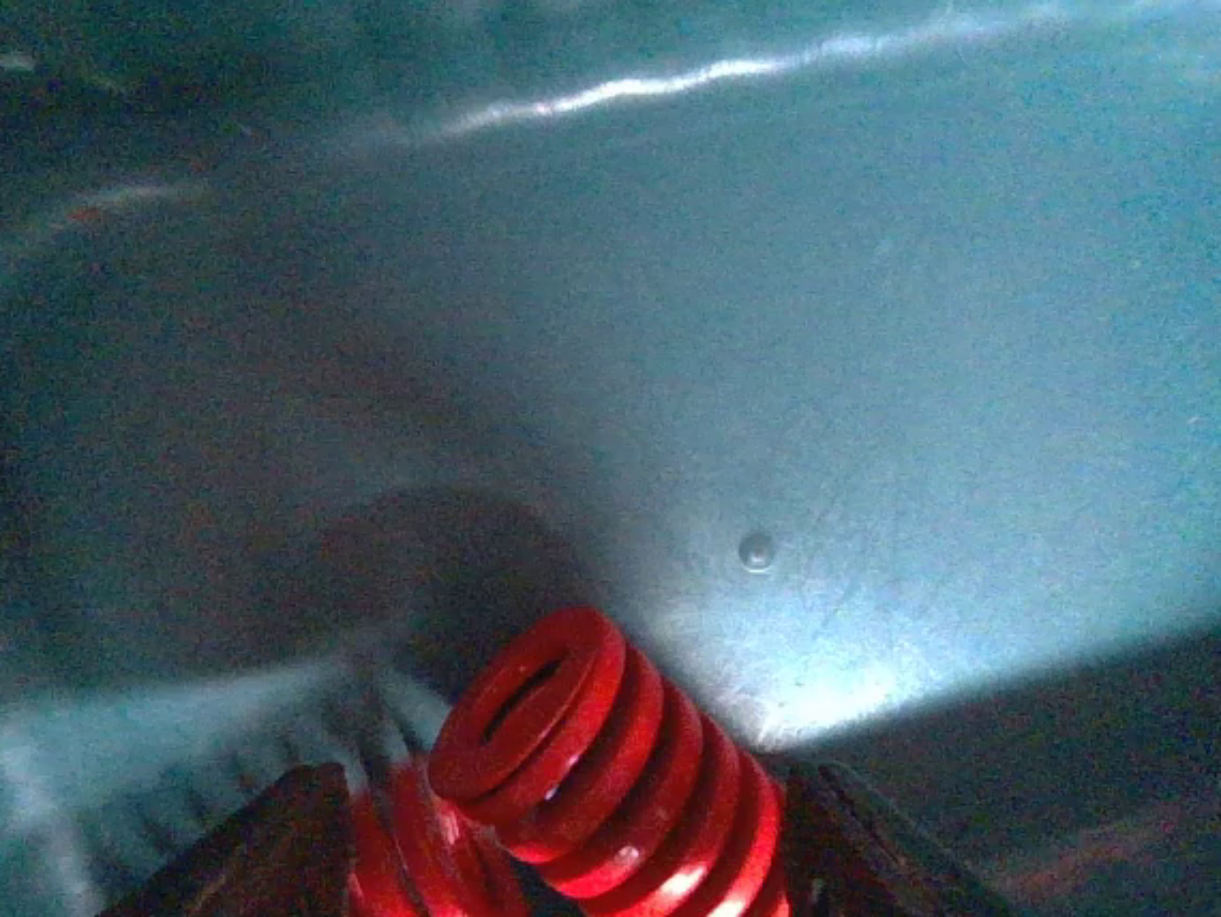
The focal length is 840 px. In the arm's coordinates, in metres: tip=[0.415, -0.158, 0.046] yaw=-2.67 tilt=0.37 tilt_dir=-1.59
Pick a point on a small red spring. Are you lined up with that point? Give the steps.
Small red spring: at (570, 748)
Going straight down, the gripper lands at: (565, 801)
Gap right in the picture ≈ 0.001 m
Gap up in the picture ≈ 0.006 m
Picture right, in the arm's axes = (cos(yaw), sin(yaw)) = (cos(-2.67), sin(-2.67)) = (-0.891, -0.454)
Picture up, in the arm's axes = (-sin(yaw), cos(yaw)) = (0.454, -0.891)
Move = gap right · picture right + gap up · picture up = 0.001 · (-0.891, -0.454) + 0.006 · (0.454, -0.891) = (0.002, -0.006) m
Goal = tip + move = (0.415, -0.158) + (0.002, -0.006) = (0.417, -0.164) m
Length of the move = √(0.002² + (-0.006)²) = 0.006 m
Lined up (within 0.02 m)? 0.006 < 0.02, so yes
